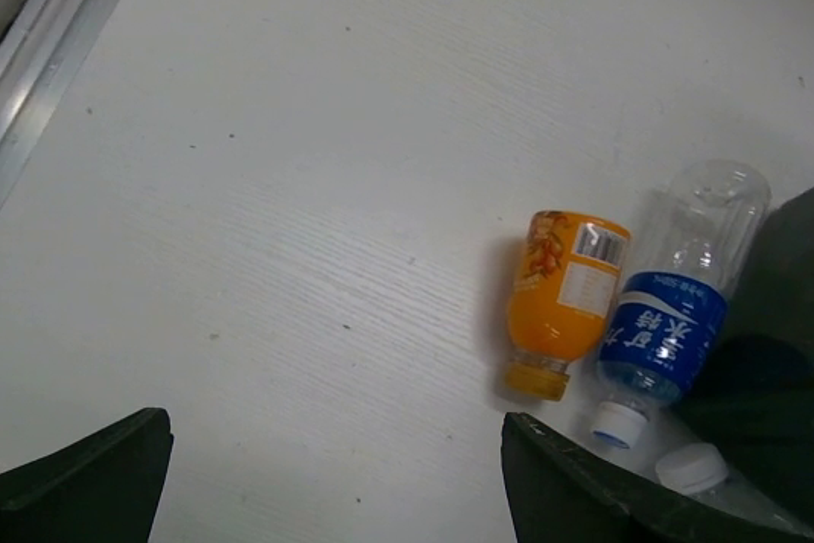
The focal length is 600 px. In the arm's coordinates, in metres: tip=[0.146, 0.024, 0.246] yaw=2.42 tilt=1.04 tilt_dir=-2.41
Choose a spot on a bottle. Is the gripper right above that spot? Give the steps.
Bottle: pixel (671, 309)
Spot straight below the gripper: (272, 436)
Offset right in the picture ≈ 0.246 m
Offset up in the picture ≈ 0.081 m
Picture right, in the arm's axes = (cos(yaw), sin(yaw)) = (cos(2.42), sin(2.42)) = (-0.751, 0.661)
Picture up, in the arm's axes = (-sin(yaw), cos(yaw)) = (-0.661, -0.751)
Move = offset right · picture right + offset up · picture up = 0.246 · (-0.751, 0.661) + 0.081 · (-0.661, -0.751) = (-0.238, 0.102) m
Target = tip + move = (0.146, 0.024) + (-0.238, 0.102) = (-0.092, 0.126) m
Distance to move = √((-0.238)² + 0.102²) = 0.259 m
Lined up (within 0.02 m)? 0.259 ≥ 0.02, so no
